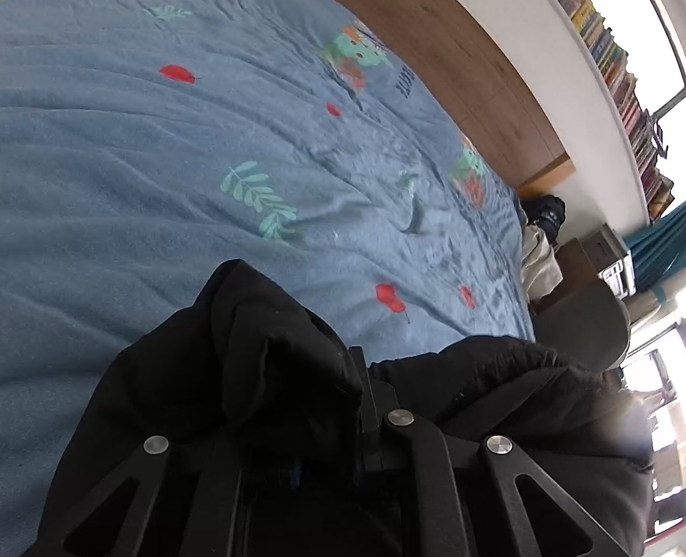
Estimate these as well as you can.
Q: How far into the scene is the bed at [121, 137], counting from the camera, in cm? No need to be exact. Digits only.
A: 19
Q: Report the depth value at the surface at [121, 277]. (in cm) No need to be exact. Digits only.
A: 16
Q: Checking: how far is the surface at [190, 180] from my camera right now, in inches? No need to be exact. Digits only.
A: 9
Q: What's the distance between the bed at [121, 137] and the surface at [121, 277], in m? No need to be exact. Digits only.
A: 0.13
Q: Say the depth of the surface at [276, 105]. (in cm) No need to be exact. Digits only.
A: 39
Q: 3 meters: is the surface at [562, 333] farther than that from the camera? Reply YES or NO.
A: NO
